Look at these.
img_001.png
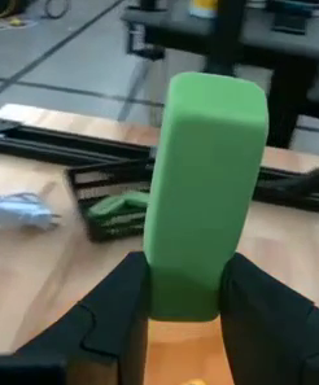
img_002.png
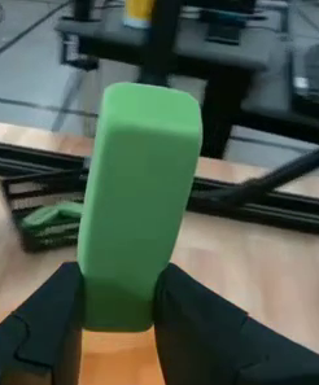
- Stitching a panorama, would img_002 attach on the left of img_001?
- no
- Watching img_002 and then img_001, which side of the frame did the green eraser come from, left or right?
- left
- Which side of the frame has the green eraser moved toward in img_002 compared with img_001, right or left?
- left
